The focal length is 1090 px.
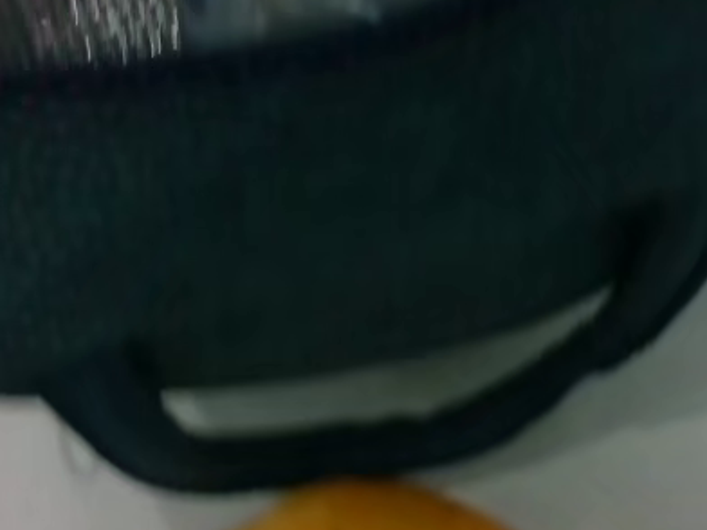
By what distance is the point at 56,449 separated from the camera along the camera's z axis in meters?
0.317

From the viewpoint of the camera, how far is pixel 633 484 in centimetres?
27.8

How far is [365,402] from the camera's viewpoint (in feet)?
0.978

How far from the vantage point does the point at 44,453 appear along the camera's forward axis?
1.038 ft

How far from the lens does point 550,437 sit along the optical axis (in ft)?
0.939

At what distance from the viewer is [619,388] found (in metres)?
0.292
